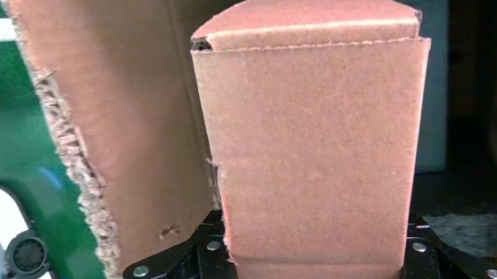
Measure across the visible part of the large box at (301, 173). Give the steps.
Physical size ≈ 5.3 cm
Endpoints: (218, 173), (413, 173)
Size in the image = 413 - 218 = 195 px
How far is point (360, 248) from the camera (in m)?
0.117
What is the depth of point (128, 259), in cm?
28.9
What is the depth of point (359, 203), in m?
0.109
